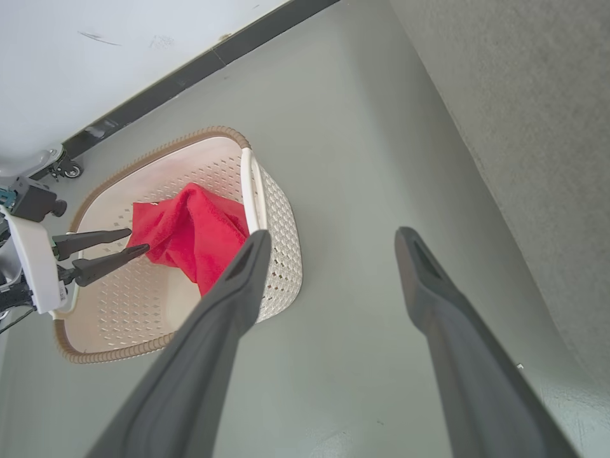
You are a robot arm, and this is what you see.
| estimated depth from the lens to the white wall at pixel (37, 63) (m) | 0.545 |
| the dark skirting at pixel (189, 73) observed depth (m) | 0.636 |
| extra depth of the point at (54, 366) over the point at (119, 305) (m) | 0.158 |
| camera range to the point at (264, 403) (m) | 0.417 |
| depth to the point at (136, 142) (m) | 0.696 |
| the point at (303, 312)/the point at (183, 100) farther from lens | point at (183, 100) |
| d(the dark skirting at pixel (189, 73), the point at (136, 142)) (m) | 0.193 |
